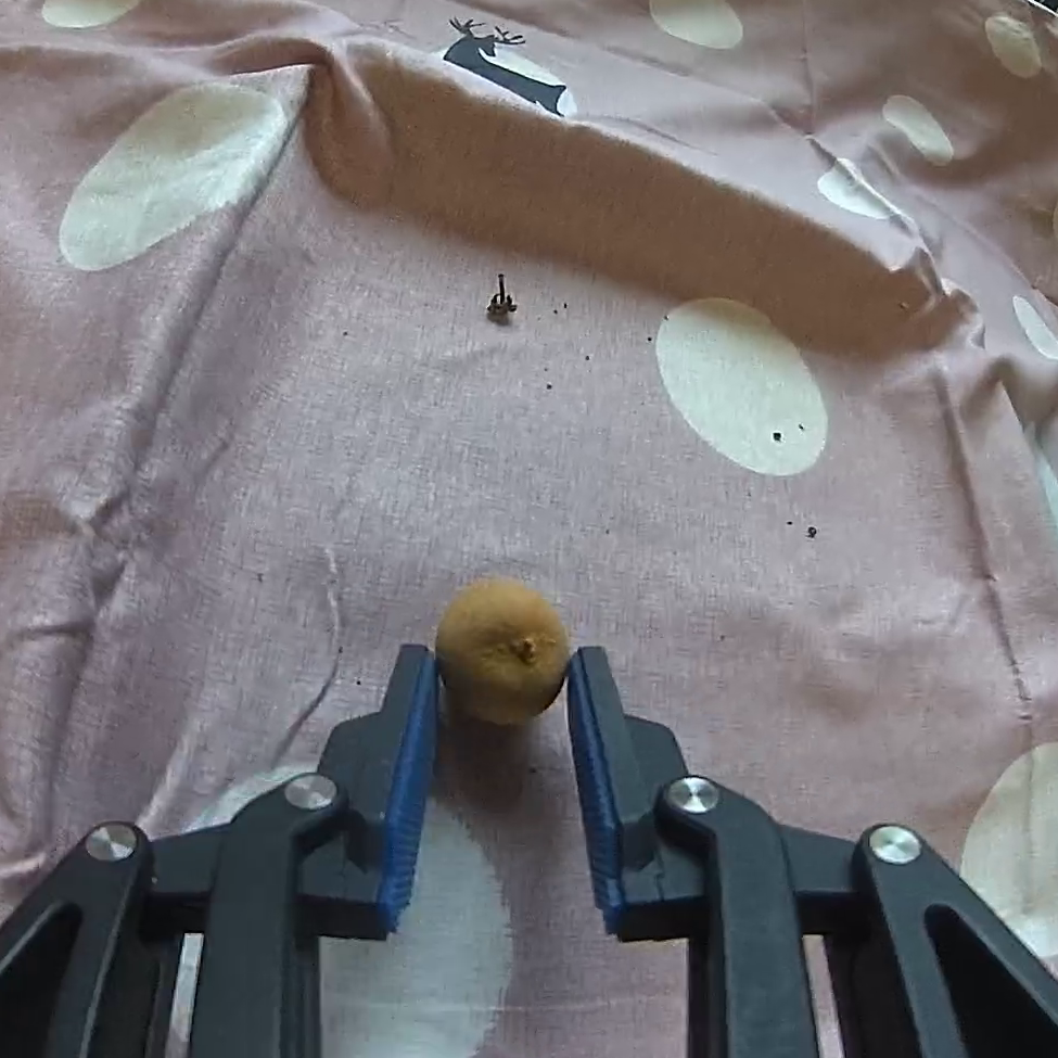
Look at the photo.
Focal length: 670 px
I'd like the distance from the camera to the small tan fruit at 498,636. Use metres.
approximately 0.112 m
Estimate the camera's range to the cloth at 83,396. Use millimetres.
approximately 101 mm
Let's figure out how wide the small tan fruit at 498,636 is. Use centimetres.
approximately 2.3 cm
